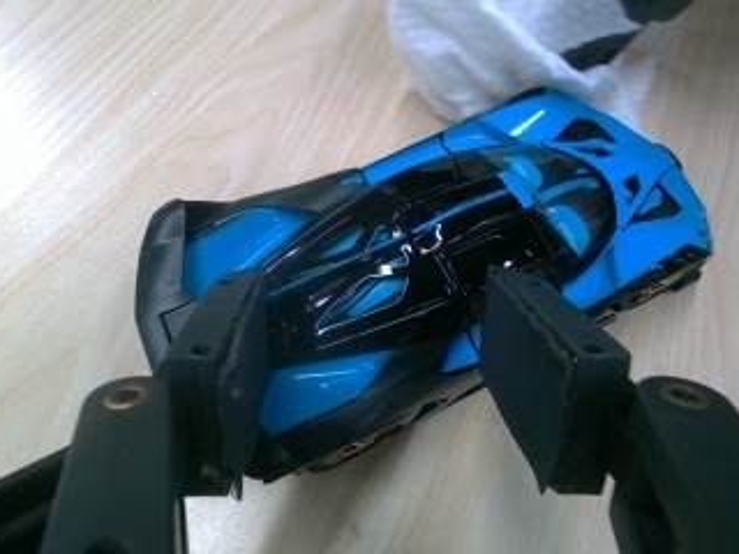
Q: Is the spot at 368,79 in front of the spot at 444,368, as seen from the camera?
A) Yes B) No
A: B
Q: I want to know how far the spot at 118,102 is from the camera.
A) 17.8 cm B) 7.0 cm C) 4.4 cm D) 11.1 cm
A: A
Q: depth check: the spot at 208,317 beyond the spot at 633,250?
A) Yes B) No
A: B
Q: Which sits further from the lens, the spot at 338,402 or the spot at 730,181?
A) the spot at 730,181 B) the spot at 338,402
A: A
